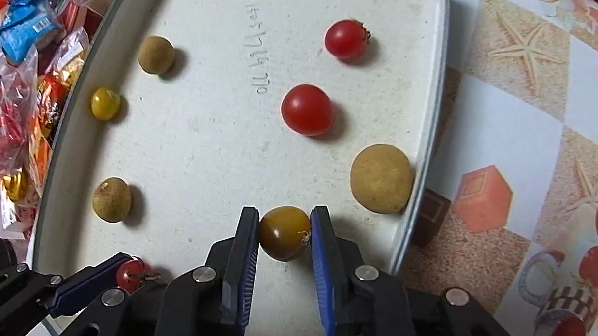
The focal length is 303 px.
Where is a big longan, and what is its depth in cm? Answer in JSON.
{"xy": [382, 178], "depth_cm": 11.0}
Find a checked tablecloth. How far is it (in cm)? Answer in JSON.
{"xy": [511, 100], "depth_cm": 12.1}
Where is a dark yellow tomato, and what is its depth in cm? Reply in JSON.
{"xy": [284, 233], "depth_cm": 11.5}
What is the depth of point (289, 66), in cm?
15.7
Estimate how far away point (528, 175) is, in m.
0.110
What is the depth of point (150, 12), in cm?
20.5
